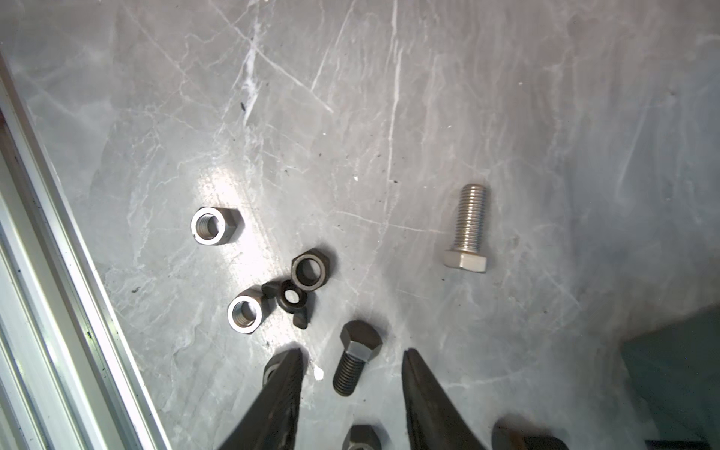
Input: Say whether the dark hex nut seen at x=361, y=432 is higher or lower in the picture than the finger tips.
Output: lower
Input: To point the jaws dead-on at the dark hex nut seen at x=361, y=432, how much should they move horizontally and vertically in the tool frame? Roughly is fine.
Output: 1 cm to the right, 11 cm down
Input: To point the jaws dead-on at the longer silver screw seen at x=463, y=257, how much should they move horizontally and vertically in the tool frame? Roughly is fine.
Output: 7 cm to the right, 0 cm up
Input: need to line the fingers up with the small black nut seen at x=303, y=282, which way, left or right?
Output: left
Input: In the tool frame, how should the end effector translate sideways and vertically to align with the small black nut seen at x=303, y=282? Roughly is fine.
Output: 3 cm to the left, 2 cm down
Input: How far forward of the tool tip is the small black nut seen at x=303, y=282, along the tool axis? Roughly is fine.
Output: ~7 cm
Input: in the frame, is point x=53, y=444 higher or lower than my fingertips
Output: lower
